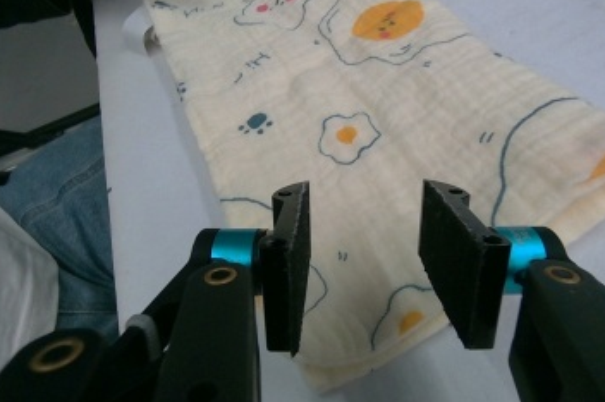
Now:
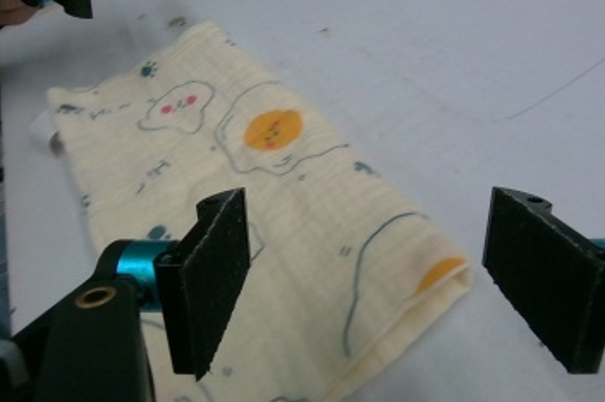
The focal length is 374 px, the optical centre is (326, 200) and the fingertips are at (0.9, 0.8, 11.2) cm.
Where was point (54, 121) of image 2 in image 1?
[149, 14]
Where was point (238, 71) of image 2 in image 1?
out of view
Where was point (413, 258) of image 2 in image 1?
[583, 140]
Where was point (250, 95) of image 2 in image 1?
out of view
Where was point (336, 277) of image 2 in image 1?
[474, 164]
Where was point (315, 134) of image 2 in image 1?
[440, 22]
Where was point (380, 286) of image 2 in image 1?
[538, 171]
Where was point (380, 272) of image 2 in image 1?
[537, 156]
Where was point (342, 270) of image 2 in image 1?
[483, 157]
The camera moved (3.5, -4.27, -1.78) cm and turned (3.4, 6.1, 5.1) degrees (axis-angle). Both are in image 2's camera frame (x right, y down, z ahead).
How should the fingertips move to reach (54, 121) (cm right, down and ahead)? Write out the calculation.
Same point in image 1: (149, 14)
Lens distortion: small
Corrected for the turn = (149, 14) rotated by (-3.4, -6.1, -5.1) degrees = (87, 49)
Shift in y = 49 − 121 = -72 px
Pixels from centre = 49 − 200 = -151 px
Depth = (focal length × move down − pixels from centre × move ahead) ÷ shift = (374 × (-4.27) − (-151) × (-1.78)) ÷ (-72) = (-1596.98 − 268.78) ÷ (-72) = -1865.76 ÷ (-72) = 25.9 cm
Right of the camera ≈ -19.1 cm
Down from the camera ≈ -5.6 cm
From the fingertips = (right, down, depth) − fingertips = (-19.1, -5.6, 25.9) − (0.9, 0.8, 11.2) = (-20.0, -6.4, 14.7) cm
Between the fingers? no
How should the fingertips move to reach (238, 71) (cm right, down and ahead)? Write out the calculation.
Same point in image 1: out of view, so can't triangulate
Estimated depth ≈ 24.6 cm
Right of the camera = (x − centre x) × depth ÷ focal length = (238 − 326) × 24.6 ÷ 374 = -5.8 cm
Down from the camera = (y − centre y) × depth ÷ focal length = (71 − 200) × 24.6 ÷ 374 = -8.5 cm
From the fingertips = (right, down, depth) − fingertips = (-5.8, -8.5, 24.6) − (0.9, 0.8, 11.2) = (-6.7, -9.3, 13.4) cm
Between the fingers? no
